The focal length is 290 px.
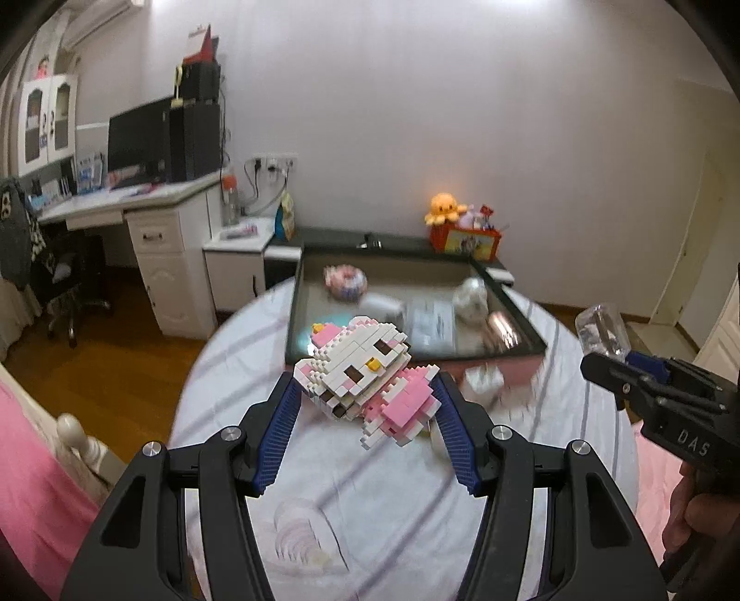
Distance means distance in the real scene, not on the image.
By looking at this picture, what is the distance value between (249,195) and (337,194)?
0.48 meters

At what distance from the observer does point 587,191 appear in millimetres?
1293

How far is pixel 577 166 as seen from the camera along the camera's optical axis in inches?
47.75

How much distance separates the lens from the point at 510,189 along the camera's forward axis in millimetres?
1348

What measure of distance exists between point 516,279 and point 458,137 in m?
0.97

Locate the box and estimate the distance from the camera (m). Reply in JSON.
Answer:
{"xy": [523, 324], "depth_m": 0.316}

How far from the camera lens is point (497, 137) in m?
1.19

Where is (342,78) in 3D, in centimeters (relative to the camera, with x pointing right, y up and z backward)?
(-9.8, 108.3, -105.0)

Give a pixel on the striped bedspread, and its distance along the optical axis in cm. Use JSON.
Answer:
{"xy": [370, 499], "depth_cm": 18.3}

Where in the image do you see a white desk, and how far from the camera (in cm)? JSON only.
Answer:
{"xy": [153, 204], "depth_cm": 86.4}

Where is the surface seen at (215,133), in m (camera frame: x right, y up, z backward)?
(-0.722, 0.835, -1.073)

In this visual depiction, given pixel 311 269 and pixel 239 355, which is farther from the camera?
pixel 311 269

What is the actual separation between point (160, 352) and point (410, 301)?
131.2 centimetres

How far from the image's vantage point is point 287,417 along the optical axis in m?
0.10

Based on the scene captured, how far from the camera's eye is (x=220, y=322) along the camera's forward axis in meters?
1.38

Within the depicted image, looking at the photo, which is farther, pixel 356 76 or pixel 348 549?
pixel 356 76

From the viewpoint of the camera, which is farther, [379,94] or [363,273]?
[379,94]

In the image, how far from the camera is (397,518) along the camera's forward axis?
0.17 meters

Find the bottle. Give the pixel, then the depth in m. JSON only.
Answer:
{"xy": [601, 328], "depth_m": 0.133}

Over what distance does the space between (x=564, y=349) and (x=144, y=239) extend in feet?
4.62

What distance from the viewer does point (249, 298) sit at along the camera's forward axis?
129.9cm

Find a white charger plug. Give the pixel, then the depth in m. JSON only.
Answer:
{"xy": [484, 382], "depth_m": 0.242}
